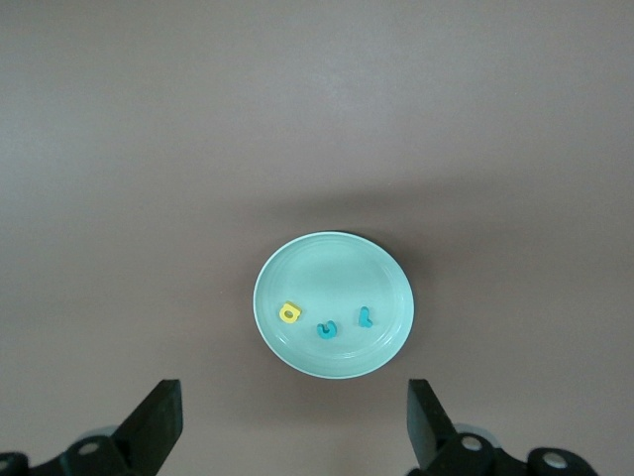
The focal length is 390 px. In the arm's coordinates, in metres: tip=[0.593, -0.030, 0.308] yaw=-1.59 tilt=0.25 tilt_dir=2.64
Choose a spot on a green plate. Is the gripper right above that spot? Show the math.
Green plate: pixel (297, 259)
Where the gripper would land: (341, 214)
Gap right in the picture: about -0.054 m
Gap up in the picture: about -0.055 m
Picture right, in the arm's axes = (cos(yaw), sin(yaw)) = (cos(-1.59), sin(-1.59)) = (-0.019, -1.000)
Picture up, in the arm's axes = (-sin(yaw), cos(yaw)) = (1.000, -0.019)
Move = gap right * picture right + gap up * picture up = -0.054 * (-0.019, -1.000) + (-0.055) * (1.000, -0.019) = (-0.054, 0.055) m
New position = tip + move = (0.593, -0.030) + (-0.054, 0.055) = (0.539, 0.025) m
Distance to move = sqrt((-0.054)^2 + 0.055^2) = 0.077 m
Lined up (within 0.02 m)? 0.077 >= 0.02, so no
